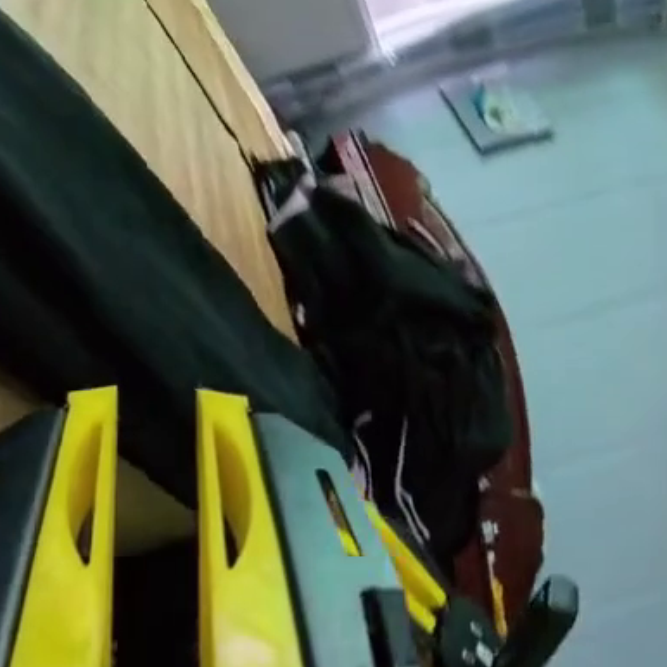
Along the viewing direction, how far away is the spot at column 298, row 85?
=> Looks like 2.918 meters.
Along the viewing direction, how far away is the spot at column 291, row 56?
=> Looks like 2.786 meters.
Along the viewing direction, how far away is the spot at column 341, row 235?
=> Looks like 1.208 meters.
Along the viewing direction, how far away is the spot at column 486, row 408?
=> Looks like 1.182 meters.
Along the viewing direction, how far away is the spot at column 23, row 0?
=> Looks like 0.345 meters.
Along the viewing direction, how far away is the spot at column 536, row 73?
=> Looks like 3.003 meters.
